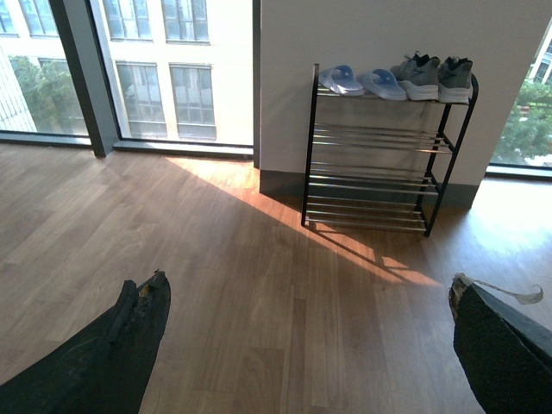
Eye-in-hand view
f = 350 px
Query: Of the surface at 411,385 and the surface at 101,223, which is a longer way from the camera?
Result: The surface at 101,223.
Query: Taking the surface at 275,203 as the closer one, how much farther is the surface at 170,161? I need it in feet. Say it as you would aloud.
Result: One foot.
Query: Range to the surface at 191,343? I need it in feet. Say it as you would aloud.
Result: Three feet.
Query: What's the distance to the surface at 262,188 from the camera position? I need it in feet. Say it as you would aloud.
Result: Five feet.
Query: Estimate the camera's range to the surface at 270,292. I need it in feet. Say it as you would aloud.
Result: Three feet.
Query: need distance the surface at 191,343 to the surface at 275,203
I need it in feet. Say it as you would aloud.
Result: Two feet.
